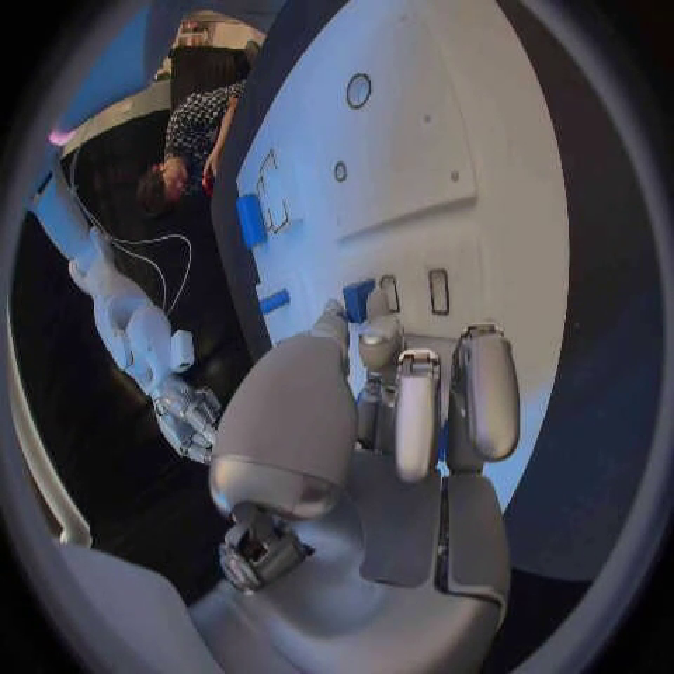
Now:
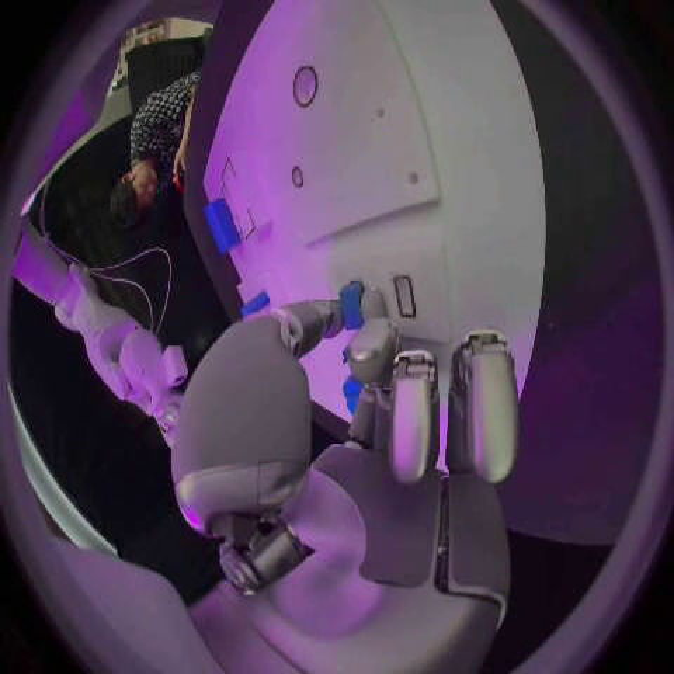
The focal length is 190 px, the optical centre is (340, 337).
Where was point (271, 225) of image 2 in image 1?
[304, 221]
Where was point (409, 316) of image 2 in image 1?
[441, 313]
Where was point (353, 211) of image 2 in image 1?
[394, 205]
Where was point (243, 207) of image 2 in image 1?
[279, 198]
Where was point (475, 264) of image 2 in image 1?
[507, 261]
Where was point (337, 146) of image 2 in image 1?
[384, 145]
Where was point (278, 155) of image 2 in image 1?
[323, 150]
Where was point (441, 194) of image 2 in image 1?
[478, 192]
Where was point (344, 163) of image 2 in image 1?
[390, 160]
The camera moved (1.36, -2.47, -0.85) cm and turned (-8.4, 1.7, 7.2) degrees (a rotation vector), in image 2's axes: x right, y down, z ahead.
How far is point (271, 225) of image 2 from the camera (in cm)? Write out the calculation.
Same point in image 1: (304, 221)
Lens distortion: too large to triangulate
Estimated depth ≈ 16.7 cm
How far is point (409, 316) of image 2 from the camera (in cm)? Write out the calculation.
Same point in image 1: (441, 313)
Lens distortion: too large to triangulate
Estimated depth ≈ 11.6 cm
